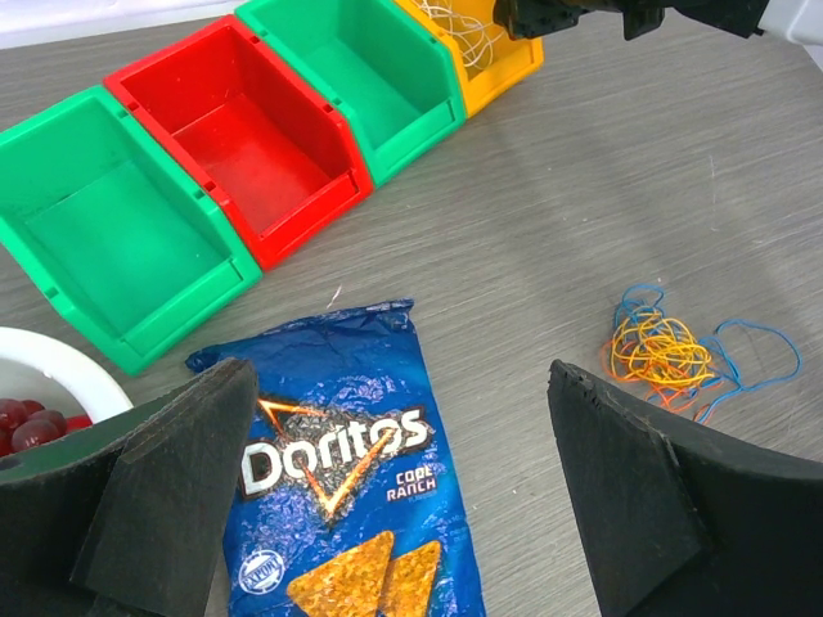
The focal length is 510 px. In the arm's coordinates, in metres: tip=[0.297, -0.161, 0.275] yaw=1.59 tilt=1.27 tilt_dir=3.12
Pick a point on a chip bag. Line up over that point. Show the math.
Chip bag: pixel (347, 526)
Spot straight below the gripper: (359, 459)
Error right in the picture: about -0.006 m
Error up in the picture: about -0.044 m
Picture right, in the arm's axes = (cos(yaw), sin(yaw)) = (cos(1.59), sin(1.59)) = (-0.019, 1.000)
Picture up, in the arm's axes = (-sin(yaw), cos(yaw)) = (-1.000, -0.019)
Move = error right * picture right + error up * picture up = -0.006 * (-0.019, 1.000) + (-0.044) * (-1.000, -0.019) = (0.044, -0.005) m
Goal = tip + move = (0.297, -0.161) + (0.044, -0.005) = (0.341, -0.166) m
Distance to move = sqrt(0.044^2 + (-0.005)^2) = 0.044 m
Lined up before the move (within 0.02 m)? 0.044 >= 0.02, so no
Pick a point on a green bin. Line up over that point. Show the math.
Green bin: pixel (126, 247)
Spot straight below the gripper: (359, 459)
Error right in the picture: about -0.196 m
Error up in the picture: about 0.166 m
Picture right, in the arm's axes = (cos(yaw), sin(yaw)) = (cos(1.59), sin(1.59)) = (-0.019, 1.000)
Picture up, in the arm's axes = (-sin(yaw), cos(yaw)) = (-1.000, -0.019)
Move = error right * picture right + error up * picture up = -0.196 * (-0.019, 1.000) + 0.166 * (-1.000, -0.019) = (-0.162, -0.199) m
Goal = tip + move = (0.297, -0.161) + (-0.162, -0.199) = (0.135, -0.360) m
Distance to move = sqrt((-0.162)^2 + (-0.199)^2) = 0.257 m
Lined up before the move (within 0.02 m)? 0.257 >= 0.02, so no
